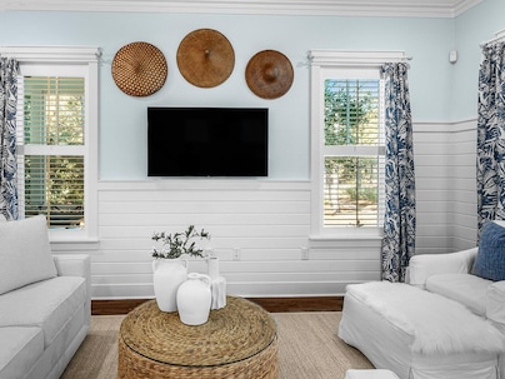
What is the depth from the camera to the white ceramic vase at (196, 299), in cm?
191.7
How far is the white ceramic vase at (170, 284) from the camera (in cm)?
207.4
